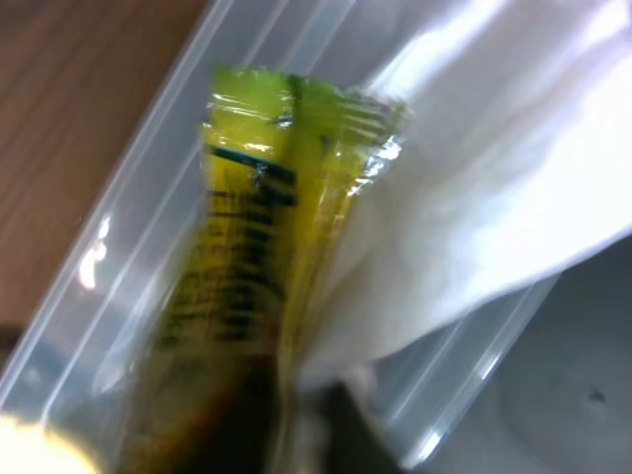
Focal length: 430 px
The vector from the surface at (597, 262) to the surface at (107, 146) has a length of 0.281 metres.
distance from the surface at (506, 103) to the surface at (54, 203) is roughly 0.257 metres
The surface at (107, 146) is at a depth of 0.252 metres.
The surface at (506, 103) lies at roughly 0.190 metres from the camera.
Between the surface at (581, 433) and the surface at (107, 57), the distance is 0.339 metres.
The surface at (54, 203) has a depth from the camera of 0.256 metres.
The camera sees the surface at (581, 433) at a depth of 0.227 metres.
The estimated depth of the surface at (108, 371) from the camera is 0.242 metres.
